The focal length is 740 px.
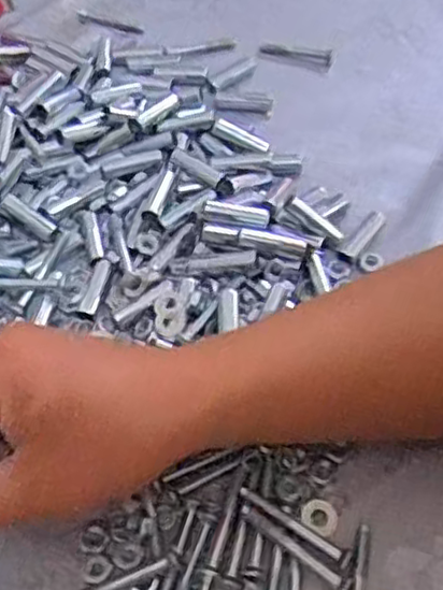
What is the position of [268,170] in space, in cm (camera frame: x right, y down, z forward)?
(2.9, -7.9, 46.8)

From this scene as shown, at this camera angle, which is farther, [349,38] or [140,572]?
[349,38]

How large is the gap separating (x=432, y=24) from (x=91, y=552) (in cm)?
45.0

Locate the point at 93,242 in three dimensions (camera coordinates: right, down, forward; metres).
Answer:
(-0.078, -0.032, 0.450)

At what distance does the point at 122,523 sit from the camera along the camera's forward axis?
1.169ft

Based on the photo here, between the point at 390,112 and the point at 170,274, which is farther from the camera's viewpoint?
the point at 390,112

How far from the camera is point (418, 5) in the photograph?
0.581 metres

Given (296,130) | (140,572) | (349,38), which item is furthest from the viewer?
(349,38)

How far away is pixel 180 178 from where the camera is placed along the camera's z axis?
47.3 cm

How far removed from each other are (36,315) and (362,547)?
212mm

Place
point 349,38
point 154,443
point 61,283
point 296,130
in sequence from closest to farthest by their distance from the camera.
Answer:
1. point 154,443
2. point 61,283
3. point 296,130
4. point 349,38

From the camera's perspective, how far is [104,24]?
22.56 inches

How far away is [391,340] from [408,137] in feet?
0.705

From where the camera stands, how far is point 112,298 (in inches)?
16.76

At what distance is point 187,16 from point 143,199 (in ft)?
0.648

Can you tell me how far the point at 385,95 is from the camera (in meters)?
0.526

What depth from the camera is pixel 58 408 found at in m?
0.290

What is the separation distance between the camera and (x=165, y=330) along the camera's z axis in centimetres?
40.4

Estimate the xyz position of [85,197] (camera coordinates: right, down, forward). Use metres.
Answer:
(-0.086, -0.062, 0.463)

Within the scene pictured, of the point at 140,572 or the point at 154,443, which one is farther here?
the point at 140,572

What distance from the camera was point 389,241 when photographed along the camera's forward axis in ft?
1.459

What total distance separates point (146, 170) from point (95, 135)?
0.041 meters

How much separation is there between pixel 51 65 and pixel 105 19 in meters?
0.071
